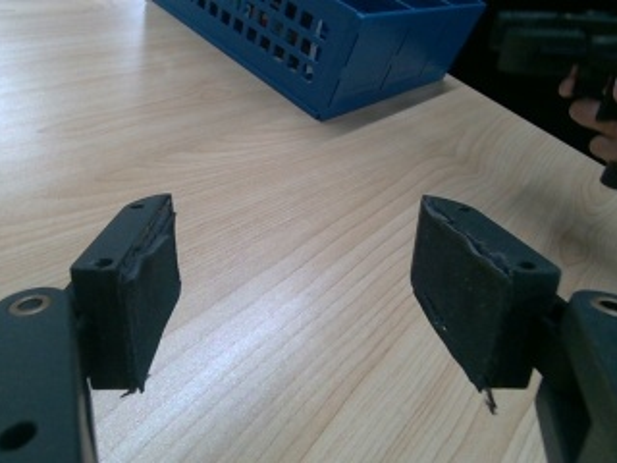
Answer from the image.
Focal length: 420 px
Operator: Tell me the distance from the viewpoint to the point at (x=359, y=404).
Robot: 19.0 centimeters.
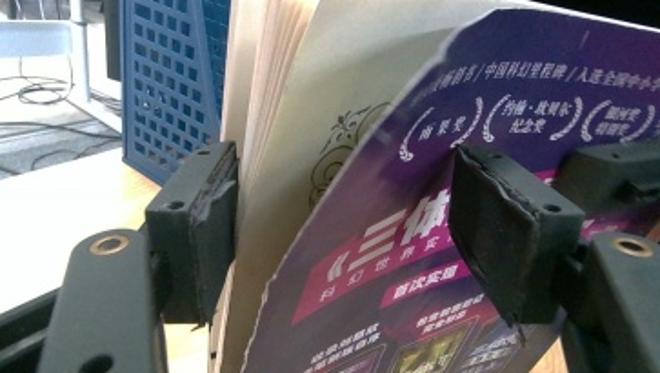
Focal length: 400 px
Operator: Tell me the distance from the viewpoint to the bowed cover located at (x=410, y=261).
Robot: 12.6 centimeters.
